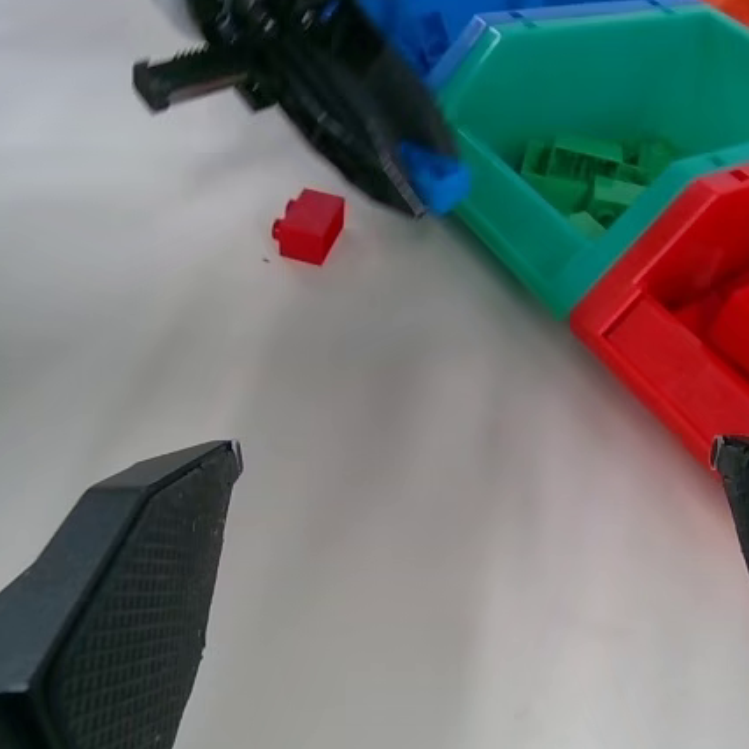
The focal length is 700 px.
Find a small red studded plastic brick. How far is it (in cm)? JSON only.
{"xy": [311, 225], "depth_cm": 28.2}
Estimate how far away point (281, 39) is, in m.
0.215
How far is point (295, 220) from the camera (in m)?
0.283
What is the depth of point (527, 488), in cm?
24.0
